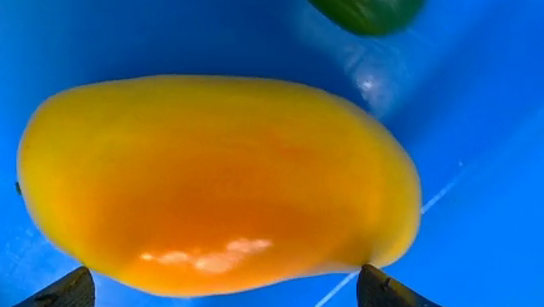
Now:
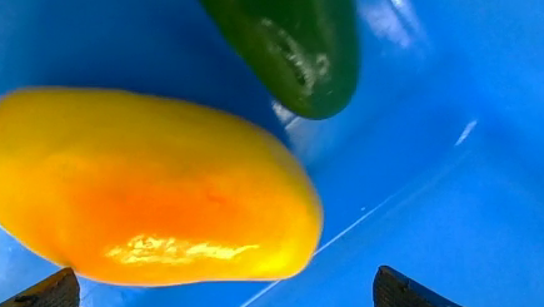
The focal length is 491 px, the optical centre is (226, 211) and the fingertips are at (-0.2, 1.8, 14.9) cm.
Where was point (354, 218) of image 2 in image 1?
[455, 169]
